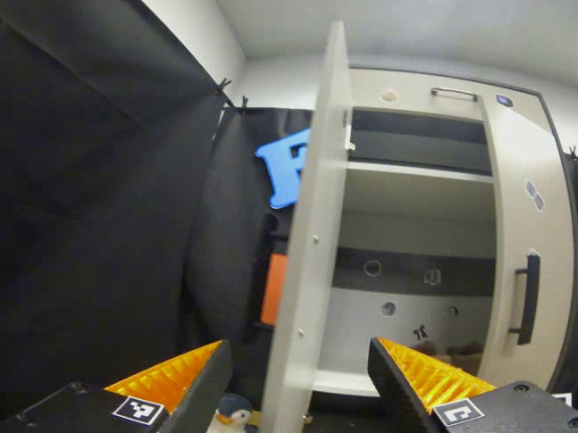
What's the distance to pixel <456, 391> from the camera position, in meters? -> 0.077 meters
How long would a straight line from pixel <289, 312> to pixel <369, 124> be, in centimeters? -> 59.3 centimeters
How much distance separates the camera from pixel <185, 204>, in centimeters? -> 101.7 centimeters
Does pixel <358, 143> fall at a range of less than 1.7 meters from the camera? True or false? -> true
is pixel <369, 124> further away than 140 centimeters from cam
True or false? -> false
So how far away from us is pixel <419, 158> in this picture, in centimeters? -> 63.2 centimeters
